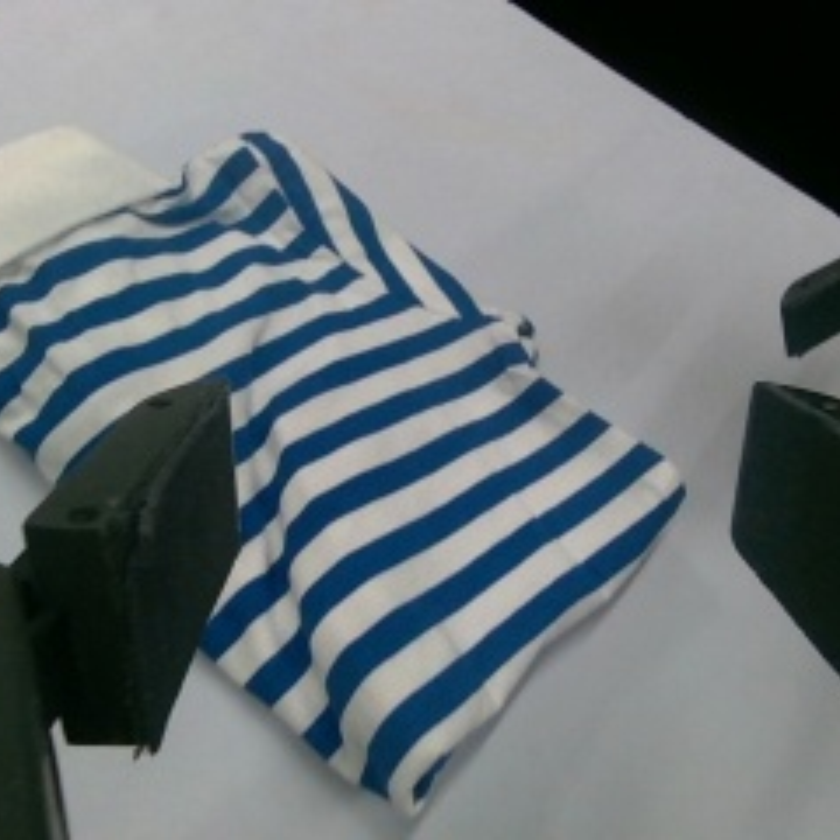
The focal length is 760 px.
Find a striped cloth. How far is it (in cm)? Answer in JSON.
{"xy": [456, 509], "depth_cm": 22.4}
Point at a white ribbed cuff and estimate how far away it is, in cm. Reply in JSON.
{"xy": [57, 180], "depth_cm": 22.9}
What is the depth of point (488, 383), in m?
0.256
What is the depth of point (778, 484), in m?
0.091
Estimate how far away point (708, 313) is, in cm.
33.4
